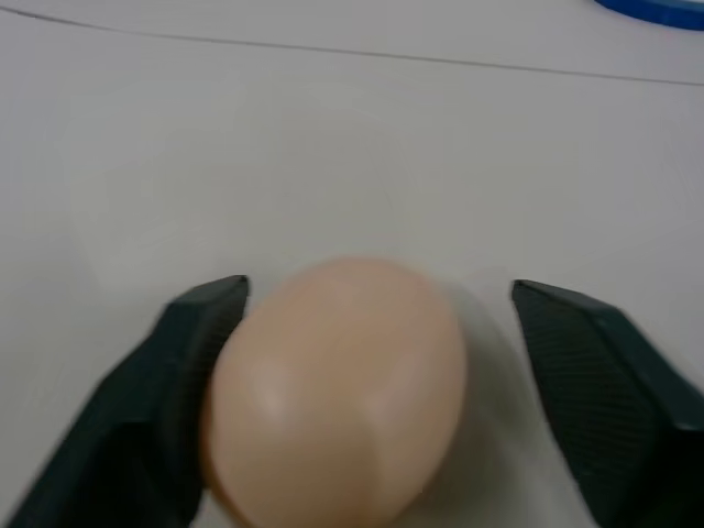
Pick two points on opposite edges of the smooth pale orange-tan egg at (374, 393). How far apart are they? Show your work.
Actual size ≈ 4.3 cm
Edges: (209, 393), (463, 393)
Size in the image = 463 - 209 = 254 px
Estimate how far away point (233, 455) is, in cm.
6.3
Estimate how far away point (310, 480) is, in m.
0.06
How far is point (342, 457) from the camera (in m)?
0.06
